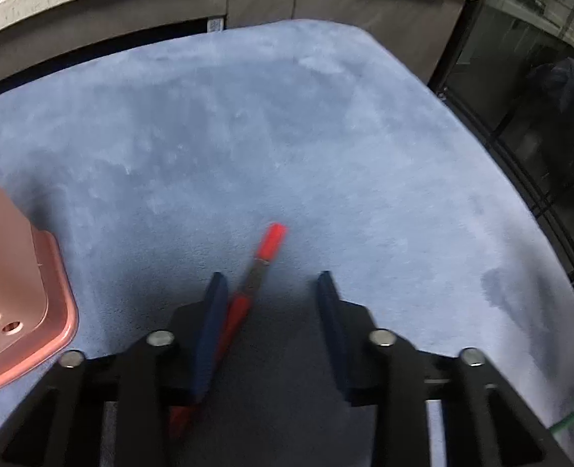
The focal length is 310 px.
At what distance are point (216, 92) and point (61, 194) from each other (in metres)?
0.119

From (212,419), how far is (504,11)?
1.139 metres

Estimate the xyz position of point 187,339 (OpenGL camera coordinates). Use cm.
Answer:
(-2.8, -3.1, -8.2)

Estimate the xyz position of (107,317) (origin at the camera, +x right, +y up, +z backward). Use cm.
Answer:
(-7.8, -3.9, -11.6)

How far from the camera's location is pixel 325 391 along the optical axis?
0.389 feet

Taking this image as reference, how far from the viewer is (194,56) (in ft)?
0.667

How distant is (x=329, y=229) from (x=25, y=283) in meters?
0.138

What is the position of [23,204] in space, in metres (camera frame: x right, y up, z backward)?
(-0.149, 0.012, -0.128)

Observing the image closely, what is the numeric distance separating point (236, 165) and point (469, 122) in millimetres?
906

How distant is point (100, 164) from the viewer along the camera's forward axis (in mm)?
148

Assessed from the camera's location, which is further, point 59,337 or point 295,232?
point 295,232

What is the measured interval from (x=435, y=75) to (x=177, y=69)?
87.2 cm

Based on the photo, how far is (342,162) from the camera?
0.176 meters

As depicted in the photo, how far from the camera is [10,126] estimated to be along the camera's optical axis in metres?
0.148

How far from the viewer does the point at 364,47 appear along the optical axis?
250mm

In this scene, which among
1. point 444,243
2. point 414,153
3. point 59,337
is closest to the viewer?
point 59,337

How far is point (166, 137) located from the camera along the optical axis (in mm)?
164

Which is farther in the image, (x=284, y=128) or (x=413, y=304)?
(x=284, y=128)

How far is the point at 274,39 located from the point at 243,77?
68 mm

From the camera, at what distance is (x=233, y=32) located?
229mm

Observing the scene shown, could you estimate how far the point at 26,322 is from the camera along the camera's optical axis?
0.081 m

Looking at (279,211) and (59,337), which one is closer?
(59,337)

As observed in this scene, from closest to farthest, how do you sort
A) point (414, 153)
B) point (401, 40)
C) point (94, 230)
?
1. point (94, 230)
2. point (414, 153)
3. point (401, 40)
